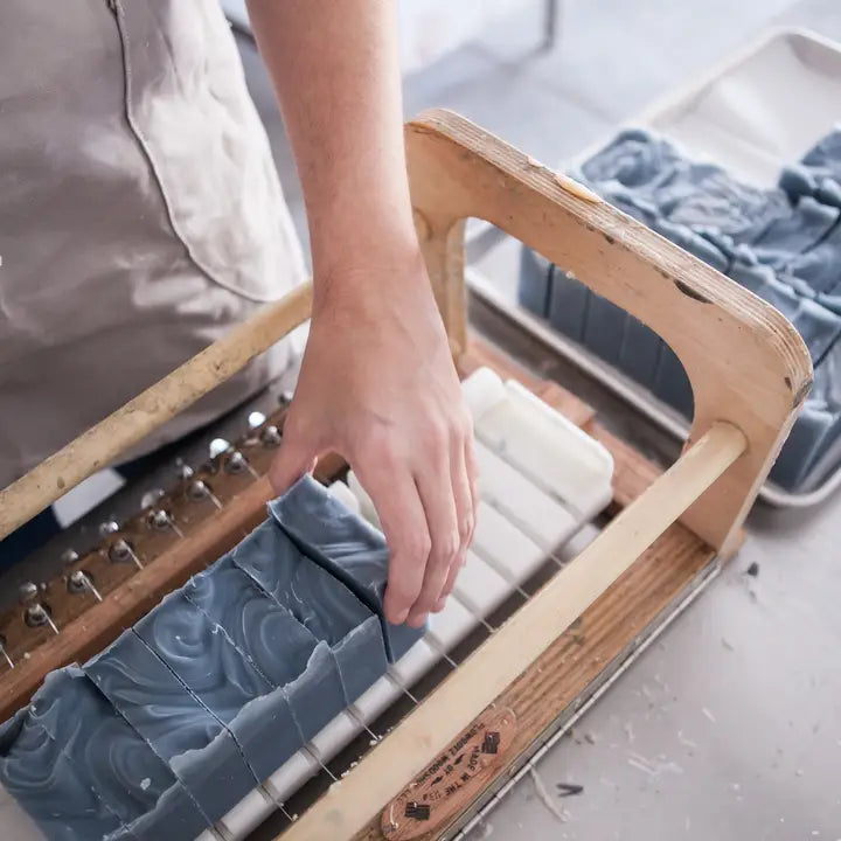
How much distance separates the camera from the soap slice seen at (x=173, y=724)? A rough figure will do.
58 cm

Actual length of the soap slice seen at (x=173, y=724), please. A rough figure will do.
9 cm

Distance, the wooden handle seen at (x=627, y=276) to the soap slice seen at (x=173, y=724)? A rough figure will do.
28 cm

